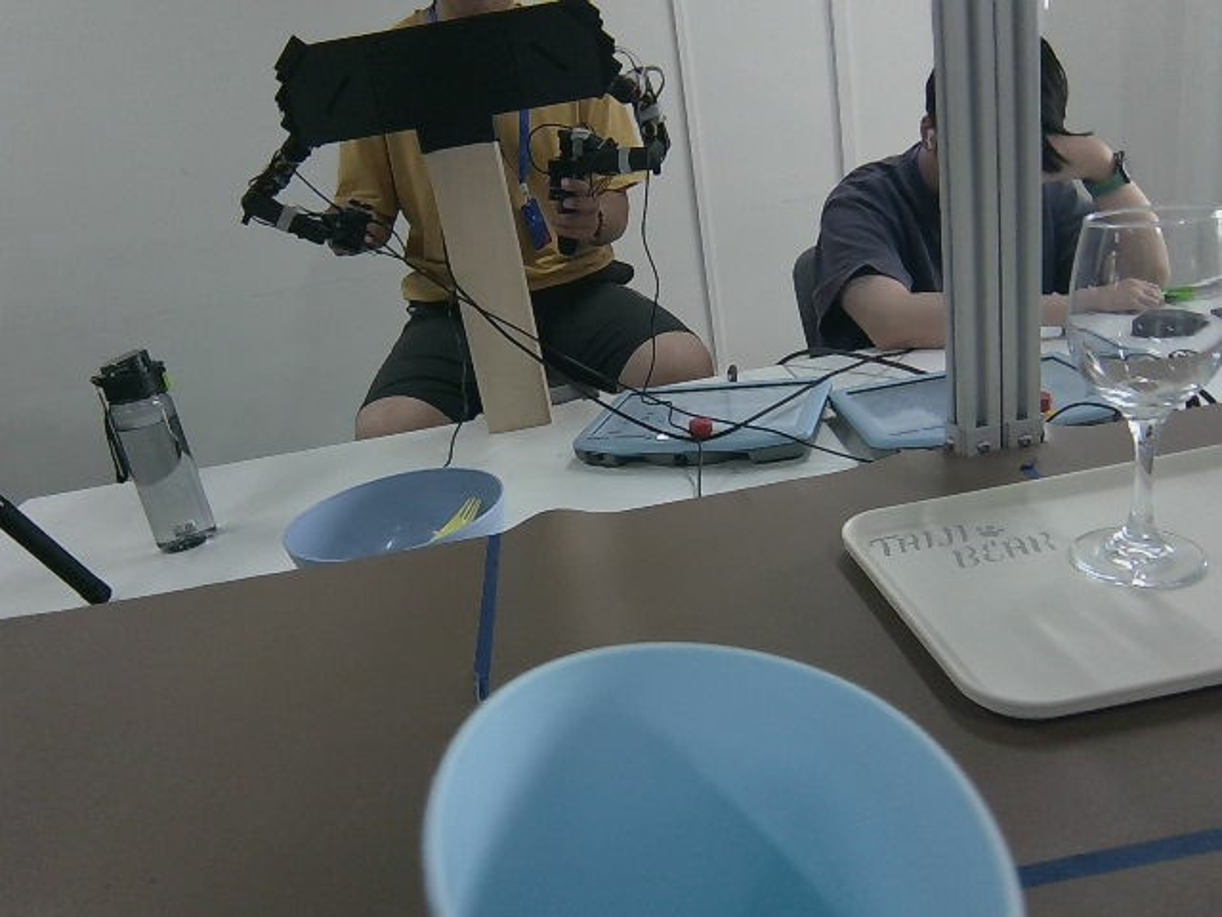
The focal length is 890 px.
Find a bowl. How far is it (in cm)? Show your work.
Position in the image: (392, 514)
Endpoints: (285, 533), (501, 493)
Apparent size = √((501 - 285)² + (533 - 493)²) = 220 px
Physical size ≈ 19.7 cm
Distance = focal length × physical size / apparent size = 890 × 19.7 / 220 = 79.7 cm
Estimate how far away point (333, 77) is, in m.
1.03
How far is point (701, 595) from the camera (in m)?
0.55
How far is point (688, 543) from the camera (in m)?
0.62
